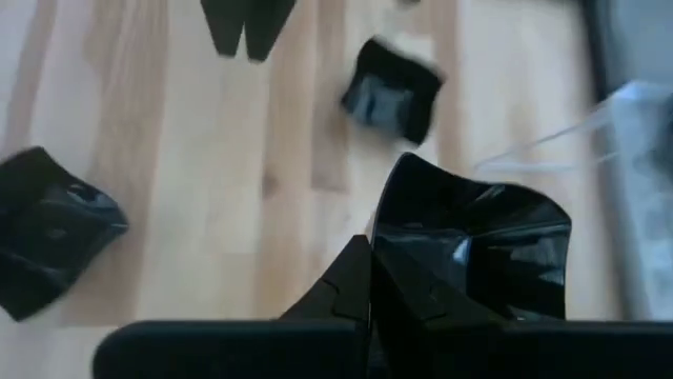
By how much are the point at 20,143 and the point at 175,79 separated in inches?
4.77

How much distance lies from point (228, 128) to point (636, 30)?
55.0 cm

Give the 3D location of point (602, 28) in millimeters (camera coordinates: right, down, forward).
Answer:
(338, -205, 428)

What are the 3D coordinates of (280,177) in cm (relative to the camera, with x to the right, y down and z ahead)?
(-4.8, -1.2, 29.9)

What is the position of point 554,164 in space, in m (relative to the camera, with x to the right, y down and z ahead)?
(0.249, -0.030, 0.384)

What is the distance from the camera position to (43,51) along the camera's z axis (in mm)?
270

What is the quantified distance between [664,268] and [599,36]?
363mm

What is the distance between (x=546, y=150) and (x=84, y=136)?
0.453m

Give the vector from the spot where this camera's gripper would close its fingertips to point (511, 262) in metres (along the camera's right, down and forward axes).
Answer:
(0.060, 0.010, 0.027)

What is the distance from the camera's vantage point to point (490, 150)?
0.365 meters

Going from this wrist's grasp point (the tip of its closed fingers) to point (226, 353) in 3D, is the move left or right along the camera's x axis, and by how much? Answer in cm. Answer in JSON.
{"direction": "left", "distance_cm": 2.2}

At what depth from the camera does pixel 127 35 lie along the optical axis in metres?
0.289

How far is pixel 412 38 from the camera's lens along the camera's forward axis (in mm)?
366

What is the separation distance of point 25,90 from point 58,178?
0.093m

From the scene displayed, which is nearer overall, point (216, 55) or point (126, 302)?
point (126, 302)

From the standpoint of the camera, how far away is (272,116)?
0.308 meters

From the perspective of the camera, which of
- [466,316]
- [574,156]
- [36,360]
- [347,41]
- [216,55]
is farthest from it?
[574,156]

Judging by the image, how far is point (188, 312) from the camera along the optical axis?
10.25 inches

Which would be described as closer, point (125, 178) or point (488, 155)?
point (125, 178)

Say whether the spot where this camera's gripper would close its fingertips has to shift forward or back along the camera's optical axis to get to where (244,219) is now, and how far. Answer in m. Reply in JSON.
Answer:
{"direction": "forward", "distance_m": 0.175}

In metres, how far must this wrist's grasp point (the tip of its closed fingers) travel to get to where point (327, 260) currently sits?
0.192

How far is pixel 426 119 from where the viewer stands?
319mm

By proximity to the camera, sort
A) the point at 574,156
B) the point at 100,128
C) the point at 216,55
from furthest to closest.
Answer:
the point at 574,156
the point at 216,55
the point at 100,128

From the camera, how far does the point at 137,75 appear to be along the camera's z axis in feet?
0.933

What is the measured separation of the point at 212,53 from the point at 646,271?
1.164 feet

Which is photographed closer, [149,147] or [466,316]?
[466,316]

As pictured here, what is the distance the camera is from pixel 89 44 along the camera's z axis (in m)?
0.279
